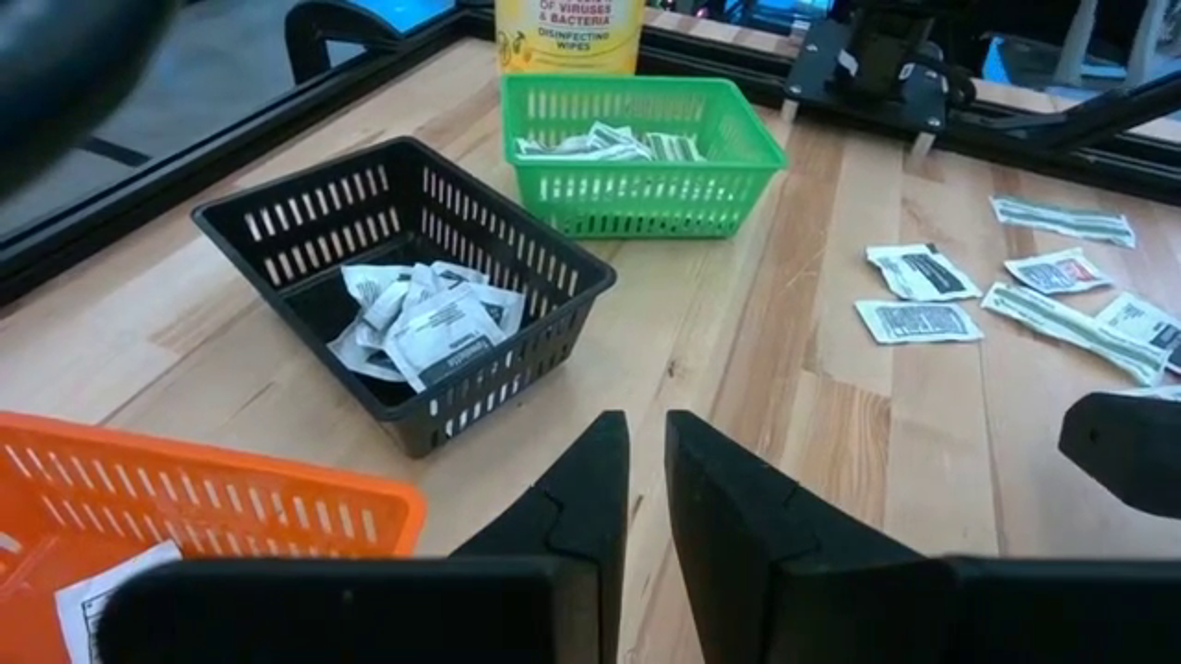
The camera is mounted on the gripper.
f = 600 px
- Against the white packet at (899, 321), is the green bin at (600, 200) down or up in the picture? Return JSON.
- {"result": "up"}
- For the white packet, the stationary target, which direction must the black bin at (388, 205) be moved horizontally in the image? Return JSON.
- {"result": "right"}
- The black bin at (388, 205) remains still. In the picture, must the white packet travel down or up to get to it? Return JSON.
- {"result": "up"}
- Please say whether the green bin at (600, 200) appears left or right of the black bin at (388, 205) in the photo. Return JSON.
- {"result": "right"}
- Can you tell me if the green bin at (600, 200) is too wide for a gripper that opens to 0.1 metres? Return JSON.
- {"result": true}
